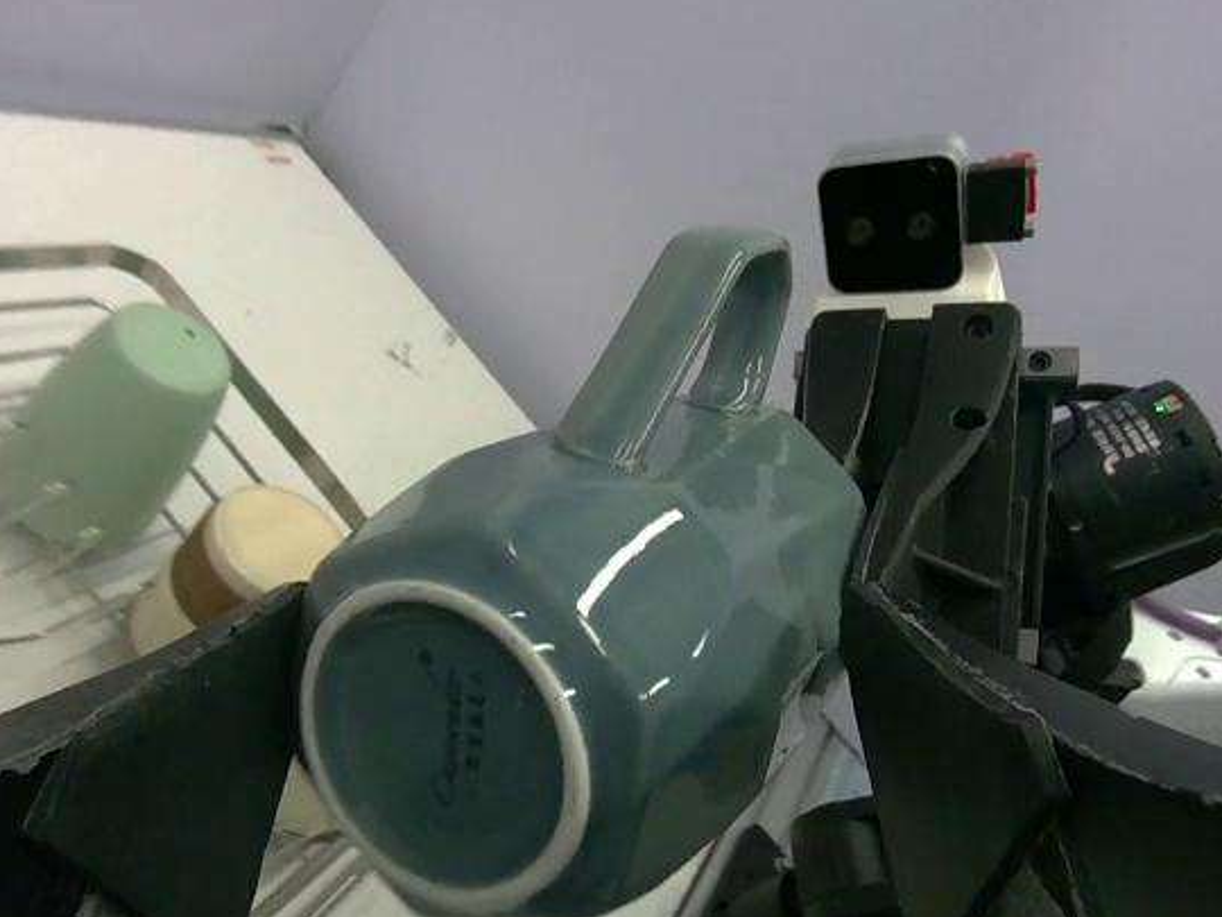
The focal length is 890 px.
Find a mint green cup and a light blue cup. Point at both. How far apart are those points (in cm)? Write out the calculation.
Mint green cup: pixel (114, 426), depth ≈ 37.1 cm
Light blue cup: pixel (566, 639), depth ≈ 10.9 cm
Offset across the image ≈ 21.4 cm
Depth offset = 37.1 - 10.9 = 26.2 cm
Straight-line distance = sqrt(offset across the image^2 + depth offset^2) = sqrt(21.4^2 + 26.2^2) = 33.8 cm
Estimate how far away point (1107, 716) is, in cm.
8.7
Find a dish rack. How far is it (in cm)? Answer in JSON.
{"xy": [3, 616], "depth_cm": 39.5}
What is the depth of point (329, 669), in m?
0.121
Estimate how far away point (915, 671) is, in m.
0.112
